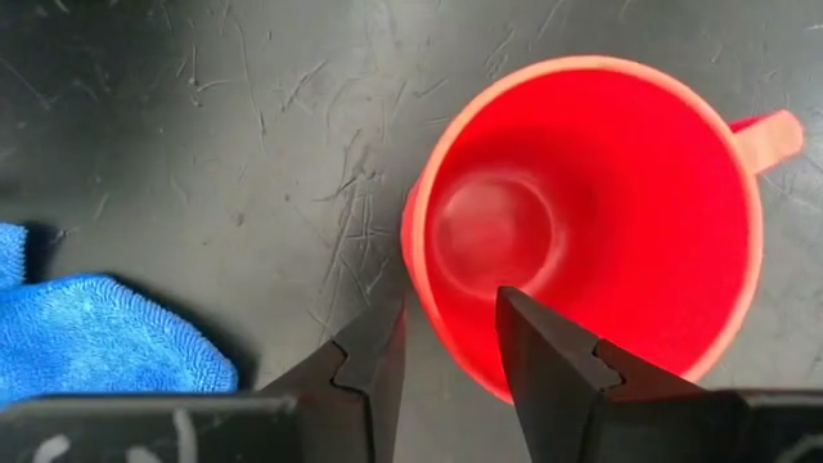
From the camera's view, if a tape measure were pulled out from the red mug to reach the gripper, which way would it extend, left or right?
left
Is the gripper's horizontal pixel coordinate larger or smaller than the handle's, when x is measured from the left edge of the camera image?
smaller
Which would survive longer if the image were gradually cropped from the left: the red mug or the handle?
the handle
